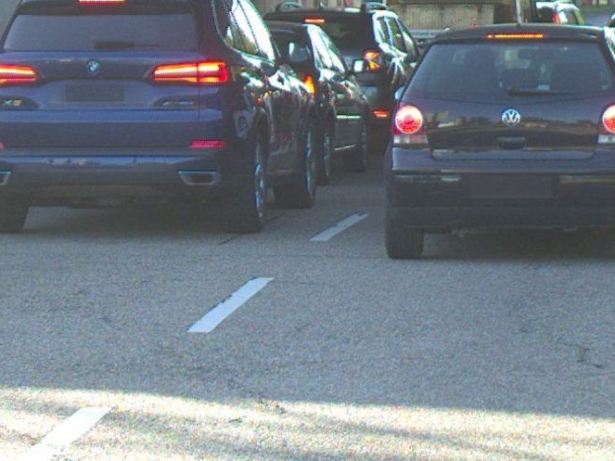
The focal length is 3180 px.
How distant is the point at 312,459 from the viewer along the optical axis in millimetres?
10743

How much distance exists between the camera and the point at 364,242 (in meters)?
20.3

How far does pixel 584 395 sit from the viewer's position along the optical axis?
1249 cm

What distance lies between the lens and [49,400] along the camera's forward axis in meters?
12.3

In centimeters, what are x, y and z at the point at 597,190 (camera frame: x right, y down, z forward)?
(172, -23, 1884)

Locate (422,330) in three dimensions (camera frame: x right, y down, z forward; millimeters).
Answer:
(545, 471, 15077)

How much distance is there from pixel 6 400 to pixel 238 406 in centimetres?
92

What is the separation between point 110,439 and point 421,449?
1.10 m

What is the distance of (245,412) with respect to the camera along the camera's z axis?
12.1 m

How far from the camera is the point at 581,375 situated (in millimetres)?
13182

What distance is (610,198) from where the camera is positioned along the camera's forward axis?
18929 mm

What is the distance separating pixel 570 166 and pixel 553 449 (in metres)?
8.07

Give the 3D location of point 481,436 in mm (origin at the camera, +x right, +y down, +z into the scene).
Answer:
(620, 727, 11341)

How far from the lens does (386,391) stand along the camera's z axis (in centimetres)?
1265

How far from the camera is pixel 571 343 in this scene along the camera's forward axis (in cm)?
1444

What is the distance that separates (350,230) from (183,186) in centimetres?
117

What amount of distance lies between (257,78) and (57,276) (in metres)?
3.81

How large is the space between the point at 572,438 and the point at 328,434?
0.88 meters
